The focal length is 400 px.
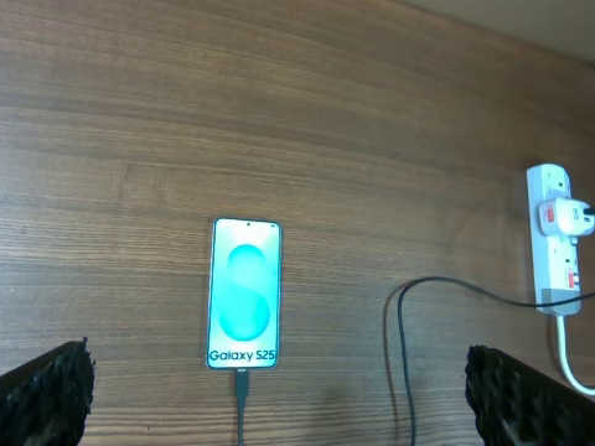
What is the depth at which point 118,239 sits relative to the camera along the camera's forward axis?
0.370m

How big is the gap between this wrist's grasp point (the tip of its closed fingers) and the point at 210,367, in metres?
0.311

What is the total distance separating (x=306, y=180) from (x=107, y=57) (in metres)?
0.240

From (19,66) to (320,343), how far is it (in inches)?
15.71

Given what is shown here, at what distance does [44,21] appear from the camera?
380mm

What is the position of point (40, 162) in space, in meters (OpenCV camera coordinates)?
(-0.234, -0.055, 0.357)

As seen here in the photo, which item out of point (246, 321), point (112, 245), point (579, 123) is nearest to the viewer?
point (112, 245)

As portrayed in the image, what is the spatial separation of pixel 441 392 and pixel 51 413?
1.547ft

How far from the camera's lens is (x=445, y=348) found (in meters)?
0.480

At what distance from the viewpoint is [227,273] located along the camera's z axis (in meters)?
0.395

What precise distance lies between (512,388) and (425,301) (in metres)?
0.417

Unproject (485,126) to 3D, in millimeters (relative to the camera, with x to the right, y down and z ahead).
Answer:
(264, -135, 570)

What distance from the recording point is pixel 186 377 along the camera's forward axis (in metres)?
0.370

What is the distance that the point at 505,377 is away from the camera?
85 mm

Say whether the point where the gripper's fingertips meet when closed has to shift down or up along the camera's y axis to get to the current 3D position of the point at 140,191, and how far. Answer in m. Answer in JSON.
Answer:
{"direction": "up", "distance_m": 0.065}

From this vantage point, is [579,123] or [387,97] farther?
[579,123]

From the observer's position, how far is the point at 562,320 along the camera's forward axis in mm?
540

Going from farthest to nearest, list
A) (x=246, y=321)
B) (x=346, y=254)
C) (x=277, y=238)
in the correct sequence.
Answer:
(x=346, y=254), (x=277, y=238), (x=246, y=321)

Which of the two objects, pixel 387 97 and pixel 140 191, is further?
pixel 387 97

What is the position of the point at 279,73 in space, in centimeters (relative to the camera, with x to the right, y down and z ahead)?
(-2.1, -17.3, 46.4)

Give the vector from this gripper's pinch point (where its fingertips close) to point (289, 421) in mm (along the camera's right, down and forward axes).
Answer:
(-5, 164, 302)

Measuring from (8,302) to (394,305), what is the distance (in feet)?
1.254

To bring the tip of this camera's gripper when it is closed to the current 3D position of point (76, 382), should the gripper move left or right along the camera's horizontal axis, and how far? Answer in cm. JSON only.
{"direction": "left", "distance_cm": 4.6}

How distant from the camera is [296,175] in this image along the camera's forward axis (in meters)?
0.449

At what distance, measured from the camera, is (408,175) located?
50.5cm

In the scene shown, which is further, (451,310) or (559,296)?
(559,296)

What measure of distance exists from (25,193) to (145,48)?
0.615 ft
